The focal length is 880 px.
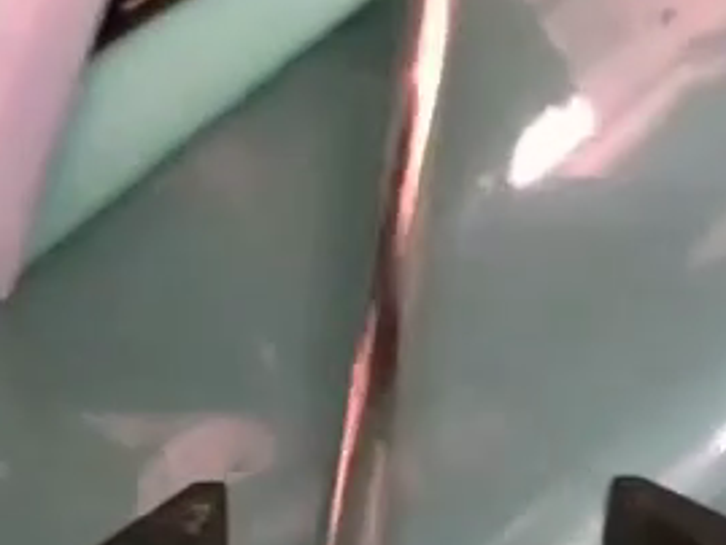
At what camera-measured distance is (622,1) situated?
124 mm

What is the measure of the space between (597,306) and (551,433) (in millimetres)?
21

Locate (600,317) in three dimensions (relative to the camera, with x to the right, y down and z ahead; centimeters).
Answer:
(3.6, 0.7, 13.3)

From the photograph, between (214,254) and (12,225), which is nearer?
(12,225)

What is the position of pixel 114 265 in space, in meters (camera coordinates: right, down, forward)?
(-0.036, -0.001, 0.128)

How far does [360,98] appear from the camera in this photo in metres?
0.125

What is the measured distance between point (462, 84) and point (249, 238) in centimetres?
3.7

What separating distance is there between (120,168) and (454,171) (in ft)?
0.153

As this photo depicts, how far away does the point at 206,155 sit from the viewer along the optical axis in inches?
4.96

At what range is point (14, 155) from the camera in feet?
0.333

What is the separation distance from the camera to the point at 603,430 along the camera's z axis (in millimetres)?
136

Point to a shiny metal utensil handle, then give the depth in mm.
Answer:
(387, 327), 129 mm

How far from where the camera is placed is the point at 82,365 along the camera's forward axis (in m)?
0.131

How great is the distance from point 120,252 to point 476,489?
2.60 inches

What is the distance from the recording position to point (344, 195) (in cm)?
12.8

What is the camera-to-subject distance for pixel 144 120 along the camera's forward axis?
115mm
